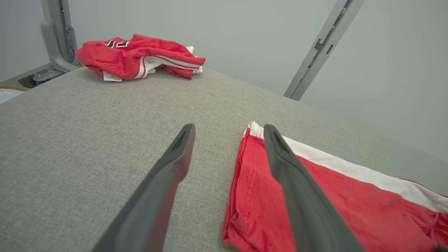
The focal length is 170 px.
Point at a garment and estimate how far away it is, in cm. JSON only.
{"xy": [130, 58], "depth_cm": 27.2}
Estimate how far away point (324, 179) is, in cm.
22.9
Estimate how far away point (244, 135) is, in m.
0.25
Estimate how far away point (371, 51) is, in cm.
60.3
